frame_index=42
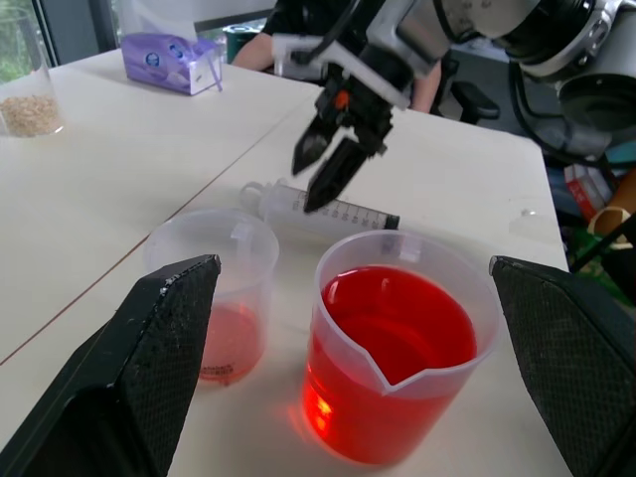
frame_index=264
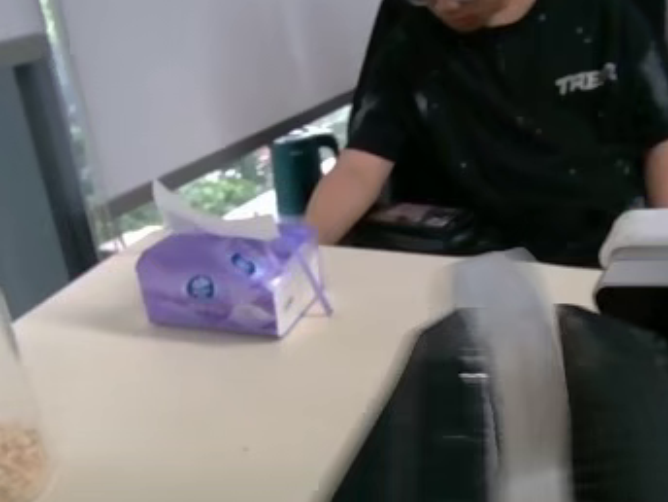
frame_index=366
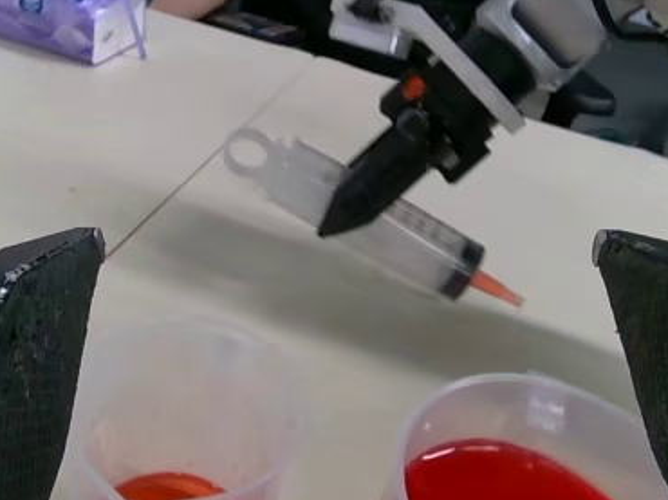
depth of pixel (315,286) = 41.1 centimetres
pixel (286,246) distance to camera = 43.8 centimetres
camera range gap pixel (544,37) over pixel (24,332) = 27.0 centimetres
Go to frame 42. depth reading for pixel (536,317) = 8.0 centimetres
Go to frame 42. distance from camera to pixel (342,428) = 20.3 centimetres
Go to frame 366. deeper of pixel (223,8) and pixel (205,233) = pixel (223,8)
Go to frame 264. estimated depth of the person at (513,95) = 108.7 centimetres
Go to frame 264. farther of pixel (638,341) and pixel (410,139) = pixel (410,139)
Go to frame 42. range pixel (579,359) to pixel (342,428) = 16.0 centimetres
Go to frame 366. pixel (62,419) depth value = 8.2 centimetres
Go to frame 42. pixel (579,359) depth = 6.6 centimetres
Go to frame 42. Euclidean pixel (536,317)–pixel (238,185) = 37.6 centimetres
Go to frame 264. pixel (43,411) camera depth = 53.8 centimetres
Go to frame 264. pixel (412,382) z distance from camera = 8.0 centimetres
